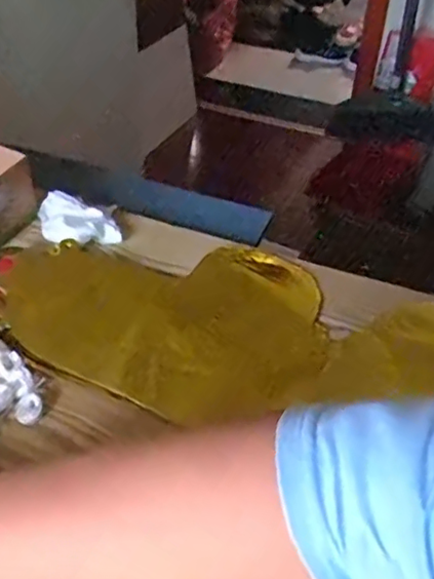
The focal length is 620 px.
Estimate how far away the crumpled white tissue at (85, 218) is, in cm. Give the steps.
Endpoints: (38, 217), (115, 219)
Physical size ≈ 7.2 cm
Apparent size = sqrt((115 - 38)^2 + (219 - 217)^2) = 77 px
Depth = focal length * physical size / apparent size = 620 * 7.2 / 77 = 58.0 cm
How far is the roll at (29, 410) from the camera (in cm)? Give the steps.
Endpoints: (28, 393), (28, 425)
Physical size ≈ 2.3 cm
Apparent size = 425 - 393 = 32 px
Depth = focal length * physical size / apparent size = 620 * 2.3 / 32 = 44.6 cm
